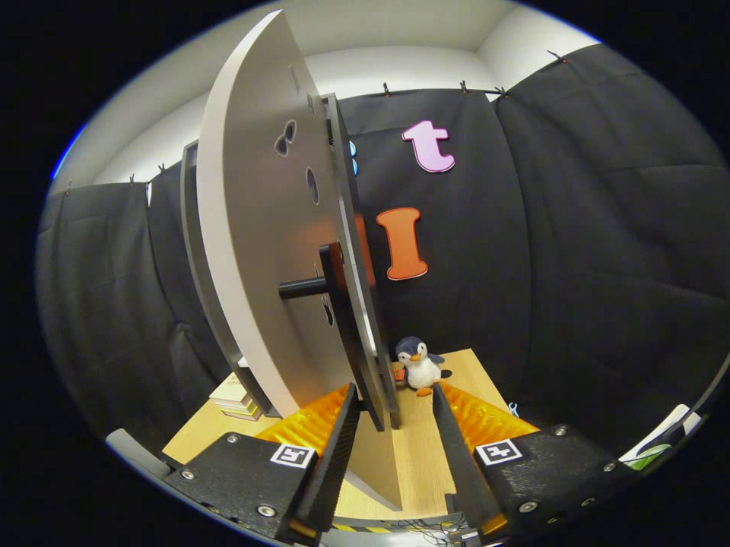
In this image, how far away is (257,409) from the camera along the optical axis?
65.2cm

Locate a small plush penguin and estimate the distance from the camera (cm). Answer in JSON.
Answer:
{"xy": [419, 365], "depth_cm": 66.4}

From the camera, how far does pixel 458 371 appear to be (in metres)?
0.72

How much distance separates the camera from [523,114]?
65.6 centimetres

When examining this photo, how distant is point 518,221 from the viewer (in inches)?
31.42

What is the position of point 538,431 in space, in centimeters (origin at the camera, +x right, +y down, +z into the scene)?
(6.2, 6.7, 5.6)

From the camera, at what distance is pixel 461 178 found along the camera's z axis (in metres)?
0.81

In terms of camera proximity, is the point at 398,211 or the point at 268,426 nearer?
the point at 268,426

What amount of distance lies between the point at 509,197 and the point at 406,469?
104.6 centimetres

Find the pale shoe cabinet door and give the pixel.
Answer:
(263, 251)

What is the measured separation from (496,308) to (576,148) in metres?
0.77

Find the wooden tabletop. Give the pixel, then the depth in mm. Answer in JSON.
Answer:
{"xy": [423, 456], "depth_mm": 415}

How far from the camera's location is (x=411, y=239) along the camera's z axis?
874 mm

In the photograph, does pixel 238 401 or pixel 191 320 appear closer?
pixel 238 401

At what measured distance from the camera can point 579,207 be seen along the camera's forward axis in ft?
1.89

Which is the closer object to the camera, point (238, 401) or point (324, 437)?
point (324, 437)

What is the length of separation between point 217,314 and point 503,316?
957 mm

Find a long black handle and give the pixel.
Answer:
(343, 305)

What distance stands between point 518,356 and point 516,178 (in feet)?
2.82

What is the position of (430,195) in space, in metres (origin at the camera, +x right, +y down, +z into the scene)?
(0.232, -0.327, 0.841)

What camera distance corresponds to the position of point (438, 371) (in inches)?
26.64
